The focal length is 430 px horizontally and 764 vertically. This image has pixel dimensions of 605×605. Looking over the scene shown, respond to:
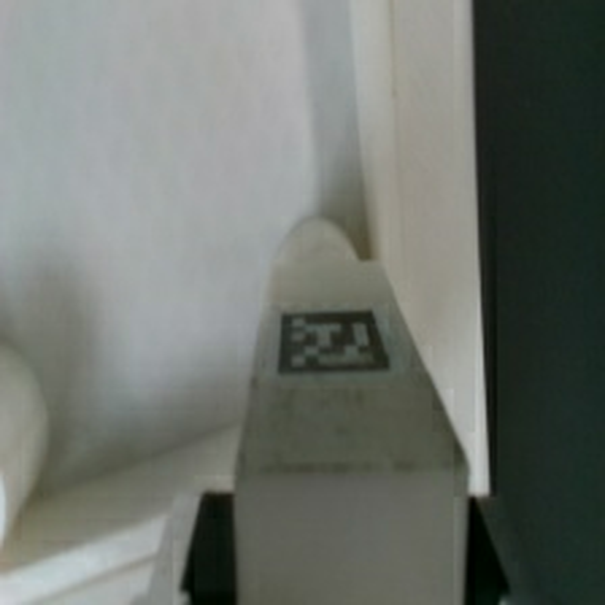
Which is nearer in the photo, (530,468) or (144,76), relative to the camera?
(144,76)

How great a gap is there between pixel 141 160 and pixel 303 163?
52mm

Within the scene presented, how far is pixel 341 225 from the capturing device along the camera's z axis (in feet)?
0.465

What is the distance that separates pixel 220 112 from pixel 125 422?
0.070 m

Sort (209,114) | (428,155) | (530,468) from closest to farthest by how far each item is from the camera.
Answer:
1. (428,155)
2. (209,114)
3. (530,468)

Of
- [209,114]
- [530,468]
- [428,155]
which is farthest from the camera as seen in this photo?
[530,468]

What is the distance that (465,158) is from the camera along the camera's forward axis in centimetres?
11.4

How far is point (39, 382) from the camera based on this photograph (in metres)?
0.148

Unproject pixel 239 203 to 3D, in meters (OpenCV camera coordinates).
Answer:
(-0.022, -0.017, 0.140)

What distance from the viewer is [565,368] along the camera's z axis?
0.516 feet

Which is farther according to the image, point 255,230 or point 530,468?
point 530,468

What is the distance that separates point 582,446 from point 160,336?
0.517ft

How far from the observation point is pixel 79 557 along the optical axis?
0.430 feet

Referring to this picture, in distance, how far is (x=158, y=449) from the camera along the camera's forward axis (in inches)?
6.01

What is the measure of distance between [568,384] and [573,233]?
0.032m

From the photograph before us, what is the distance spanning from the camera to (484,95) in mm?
140

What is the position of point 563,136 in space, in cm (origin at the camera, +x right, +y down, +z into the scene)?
(8.6, -3.0, 14.4)

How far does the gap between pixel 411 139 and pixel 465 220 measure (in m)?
0.020

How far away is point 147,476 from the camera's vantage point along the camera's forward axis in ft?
0.484

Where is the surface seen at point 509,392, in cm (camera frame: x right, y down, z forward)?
(7.4, 2.0, 15.8)

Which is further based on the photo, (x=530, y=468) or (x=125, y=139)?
(x=530, y=468)

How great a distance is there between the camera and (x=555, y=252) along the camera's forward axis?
0.150m
